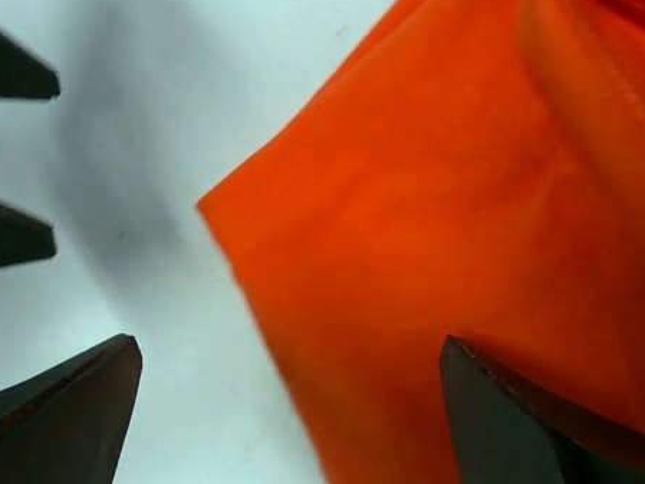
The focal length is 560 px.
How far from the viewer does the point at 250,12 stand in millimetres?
232

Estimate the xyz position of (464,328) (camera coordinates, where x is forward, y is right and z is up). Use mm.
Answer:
(165, 42, -26)

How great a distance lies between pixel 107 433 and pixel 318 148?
0.374ft

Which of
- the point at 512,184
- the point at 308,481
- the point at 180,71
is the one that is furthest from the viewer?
the point at 180,71

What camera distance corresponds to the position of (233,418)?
0.250 meters

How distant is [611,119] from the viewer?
0.465ft

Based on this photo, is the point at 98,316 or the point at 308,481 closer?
the point at 308,481

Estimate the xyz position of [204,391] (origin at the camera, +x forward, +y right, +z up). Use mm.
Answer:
(259, -55, -70)

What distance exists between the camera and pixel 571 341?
0.151 metres

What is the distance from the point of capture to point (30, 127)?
0.328m

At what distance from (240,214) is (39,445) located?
0.127 metres

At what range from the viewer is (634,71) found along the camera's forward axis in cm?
14.1

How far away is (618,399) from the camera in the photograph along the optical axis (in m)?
0.145

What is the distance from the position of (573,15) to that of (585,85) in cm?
1.9

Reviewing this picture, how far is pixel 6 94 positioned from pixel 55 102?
2.84 inches

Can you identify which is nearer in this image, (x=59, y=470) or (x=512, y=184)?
(x=59, y=470)

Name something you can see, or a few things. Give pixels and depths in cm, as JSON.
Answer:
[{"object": "shirt", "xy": [500, 220], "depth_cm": 16.3}]

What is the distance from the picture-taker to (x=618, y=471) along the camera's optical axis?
0.064m
